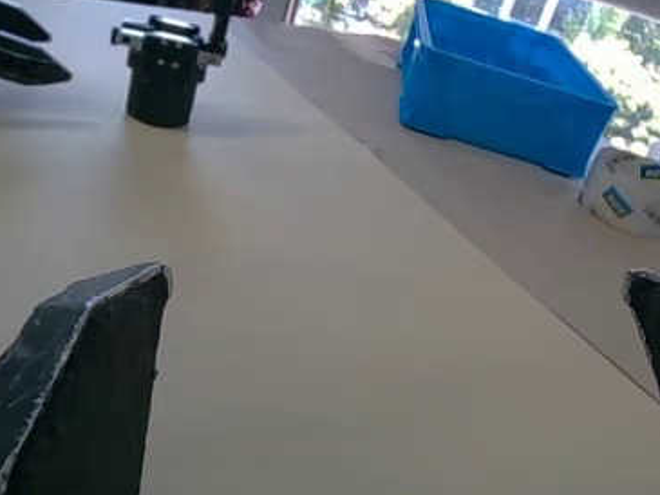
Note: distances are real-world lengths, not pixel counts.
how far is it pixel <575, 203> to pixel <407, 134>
16 centimeters
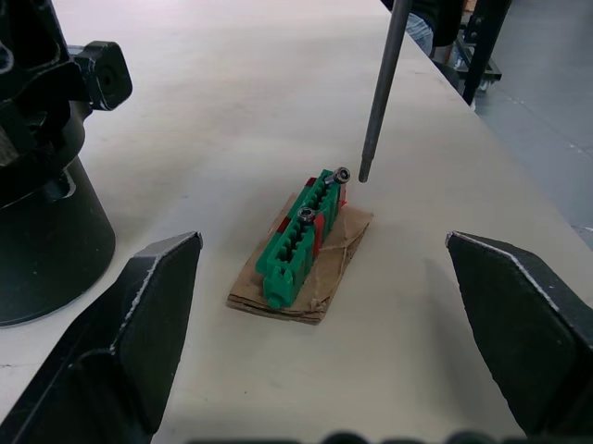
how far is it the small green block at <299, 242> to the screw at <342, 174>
3 centimeters
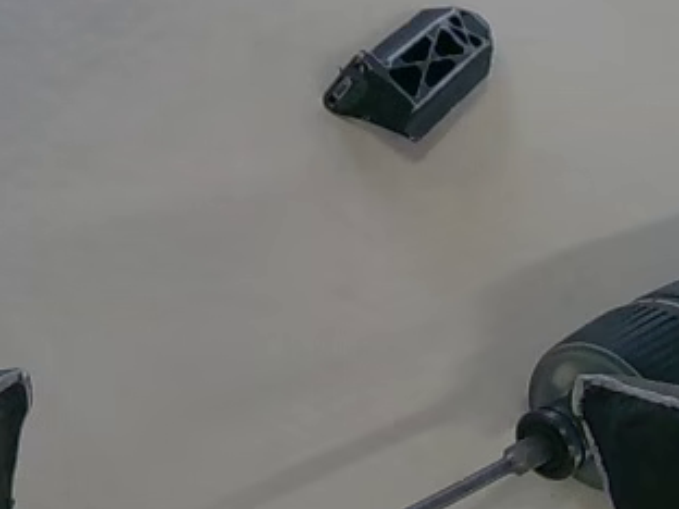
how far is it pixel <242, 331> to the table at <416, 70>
9 centimeters
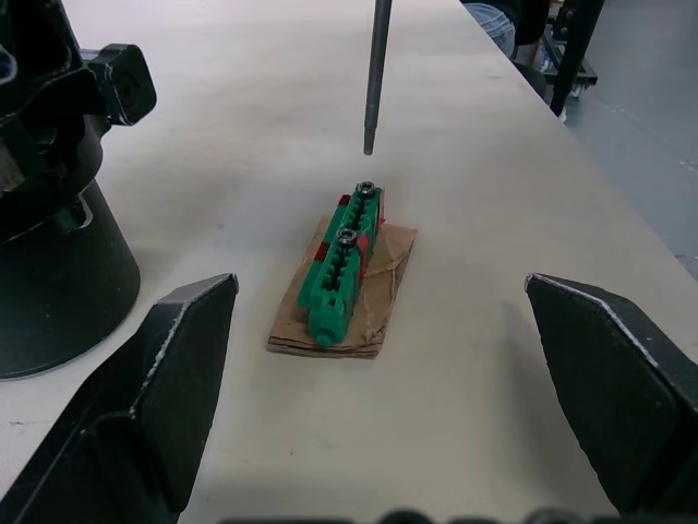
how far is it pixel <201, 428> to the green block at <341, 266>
5 centimeters
